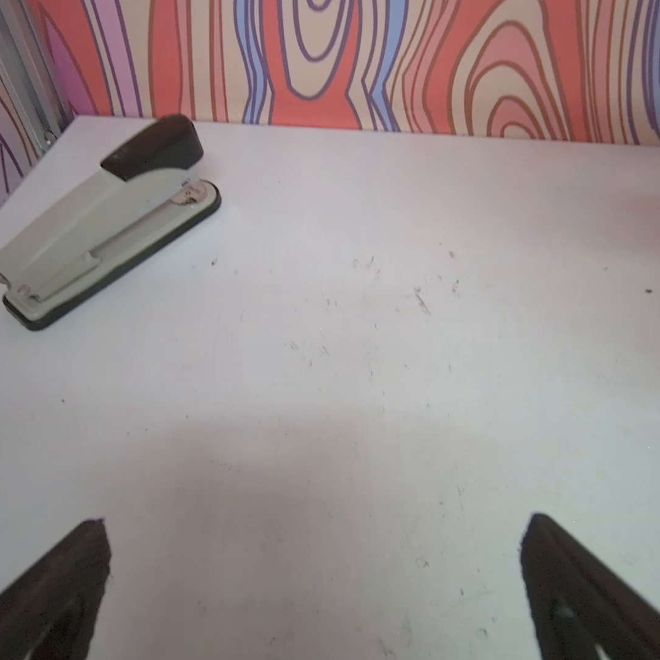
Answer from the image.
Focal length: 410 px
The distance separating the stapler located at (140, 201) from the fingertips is 22.9 centimeters.
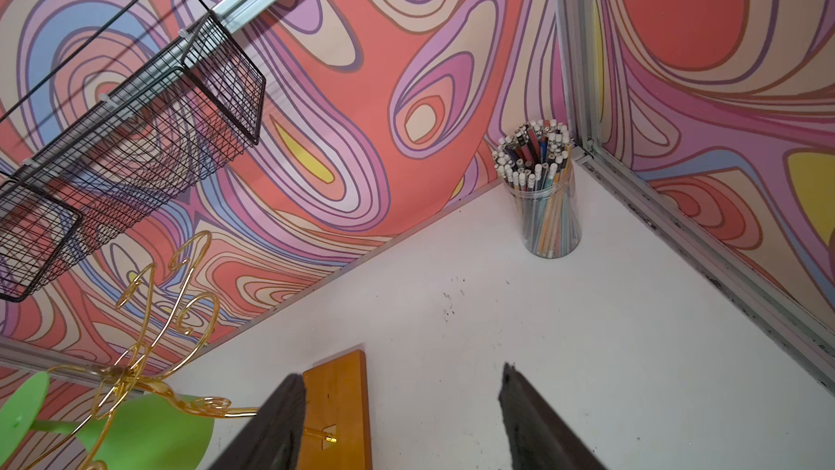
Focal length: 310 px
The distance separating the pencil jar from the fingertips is 36.4 centimeters.
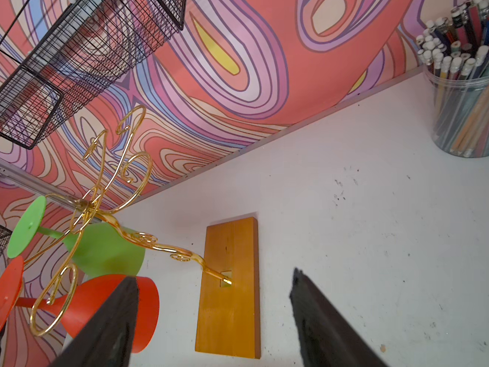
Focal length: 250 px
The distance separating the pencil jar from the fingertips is 38.8 centimeters.
